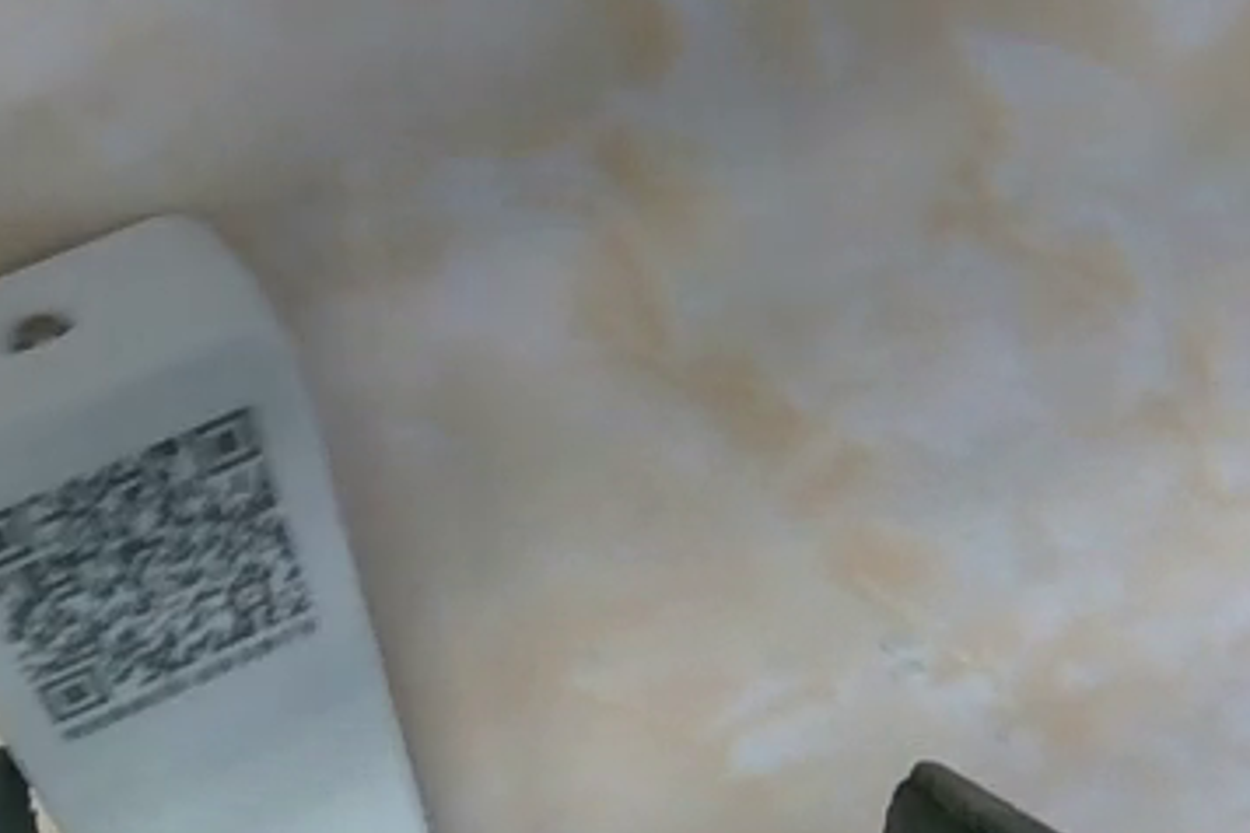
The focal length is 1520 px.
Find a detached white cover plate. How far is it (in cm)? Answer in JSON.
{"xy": [92, 481], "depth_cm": 11.9}
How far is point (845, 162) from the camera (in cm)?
13.9
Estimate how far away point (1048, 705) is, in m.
0.22
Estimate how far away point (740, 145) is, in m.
0.14
